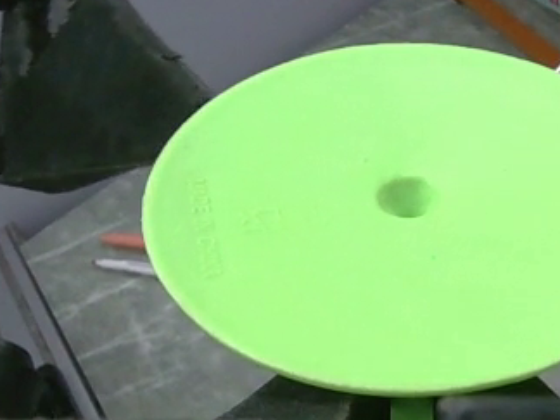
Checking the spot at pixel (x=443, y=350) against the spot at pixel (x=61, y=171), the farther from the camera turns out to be the spot at pixel (x=61, y=171).
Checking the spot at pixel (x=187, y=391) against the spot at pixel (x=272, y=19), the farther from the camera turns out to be the spot at pixel (x=272, y=19).
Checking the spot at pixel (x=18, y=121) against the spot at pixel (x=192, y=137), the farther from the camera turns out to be the spot at pixel (x=18, y=121).
